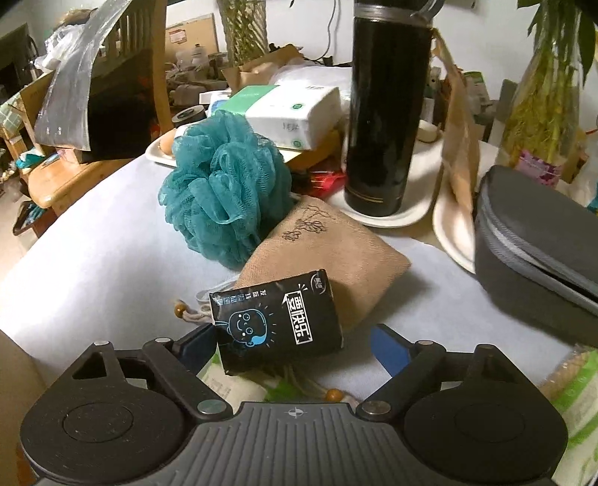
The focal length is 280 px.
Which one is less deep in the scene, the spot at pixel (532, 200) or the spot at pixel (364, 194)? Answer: The spot at pixel (532, 200)
